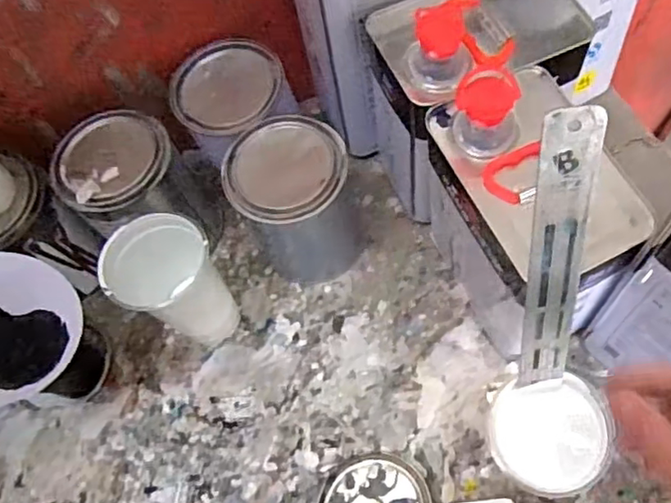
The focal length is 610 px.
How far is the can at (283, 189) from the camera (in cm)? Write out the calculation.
Edges: (253, 127), (350, 267)
True size ≈ 16.0 cm
Apparent size = √((350 - 253)² + (267 - 127)²) = 170 px
Distance from the camera = focal length · true size / apparent size = 610 · 16.0 / 170 = 57.4 cm
